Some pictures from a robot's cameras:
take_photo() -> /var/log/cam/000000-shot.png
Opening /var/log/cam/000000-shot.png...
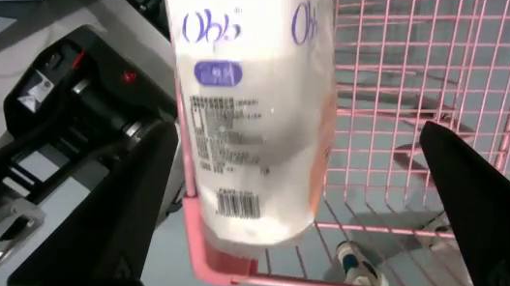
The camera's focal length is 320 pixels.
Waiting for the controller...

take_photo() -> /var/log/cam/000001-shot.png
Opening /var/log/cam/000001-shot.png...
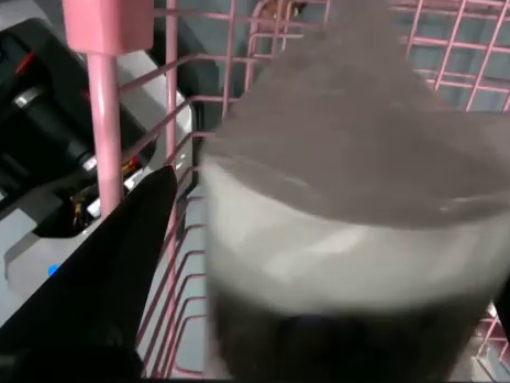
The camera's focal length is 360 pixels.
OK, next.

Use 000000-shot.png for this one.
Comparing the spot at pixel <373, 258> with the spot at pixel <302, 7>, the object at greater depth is the spot at pixel <373, 258>.
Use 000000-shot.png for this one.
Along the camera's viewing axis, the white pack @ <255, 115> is 167 millimetres out.
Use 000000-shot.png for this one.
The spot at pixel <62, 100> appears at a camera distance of 731 millimetres.
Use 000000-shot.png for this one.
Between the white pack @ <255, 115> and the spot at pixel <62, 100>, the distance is 713 millimetres.
